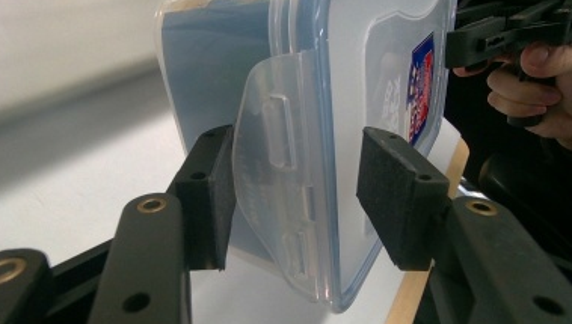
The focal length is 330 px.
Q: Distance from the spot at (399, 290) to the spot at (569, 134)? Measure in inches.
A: Approximately 7.3 in.
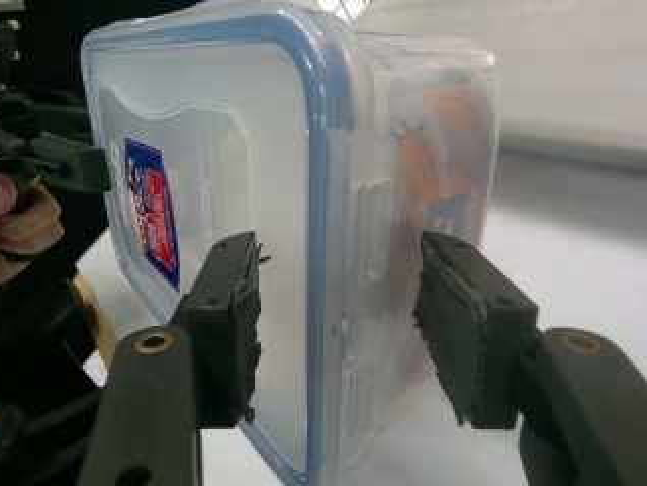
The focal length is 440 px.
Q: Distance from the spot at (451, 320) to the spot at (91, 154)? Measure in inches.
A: Approximately 7.7 in.
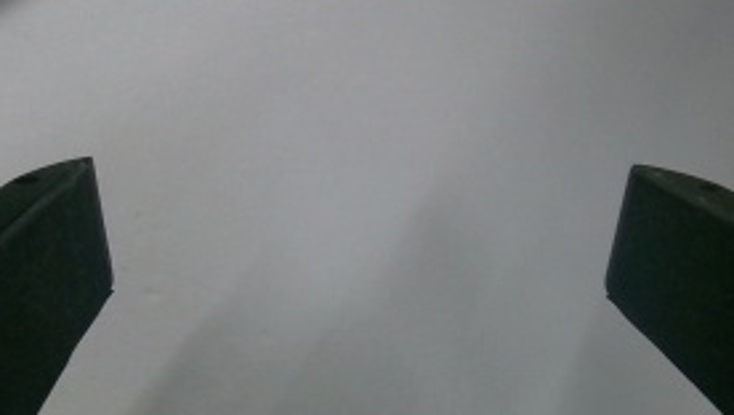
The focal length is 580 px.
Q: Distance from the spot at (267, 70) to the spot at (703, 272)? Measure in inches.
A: Approximately 5.1 in.
